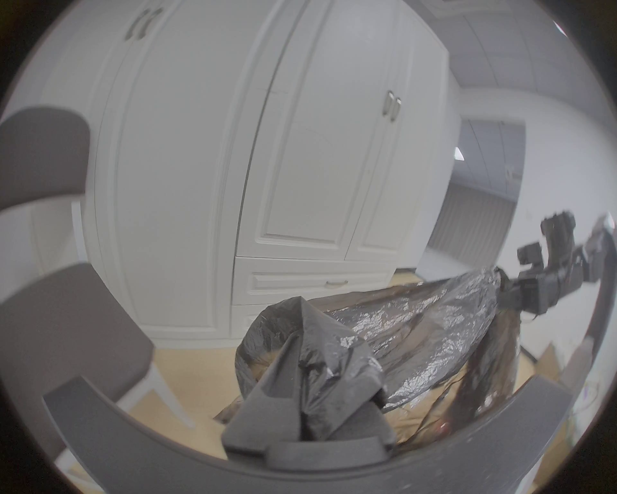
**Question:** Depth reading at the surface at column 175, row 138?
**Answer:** 26.3 cm

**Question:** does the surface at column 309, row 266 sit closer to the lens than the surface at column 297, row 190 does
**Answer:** no

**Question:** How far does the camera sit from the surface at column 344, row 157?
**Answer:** 46.1 cm

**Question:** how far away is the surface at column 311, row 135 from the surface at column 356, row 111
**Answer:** 17.8 cm

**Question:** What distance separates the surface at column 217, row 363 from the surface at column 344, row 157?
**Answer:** 86.5 cm

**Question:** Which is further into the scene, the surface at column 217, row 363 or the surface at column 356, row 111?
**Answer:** the surface at column 217, row 363

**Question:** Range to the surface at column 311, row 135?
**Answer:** 39.3 cm

